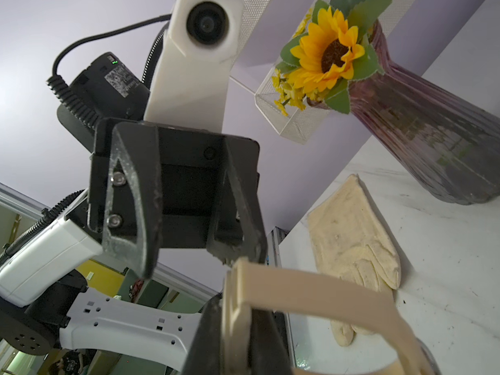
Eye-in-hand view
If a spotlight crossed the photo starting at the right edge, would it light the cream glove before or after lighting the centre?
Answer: Before.
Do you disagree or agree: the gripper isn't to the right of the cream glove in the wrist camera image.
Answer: Agree.
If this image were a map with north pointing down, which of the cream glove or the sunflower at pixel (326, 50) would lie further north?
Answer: The cream glove.
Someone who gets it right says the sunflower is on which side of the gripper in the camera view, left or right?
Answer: Right.
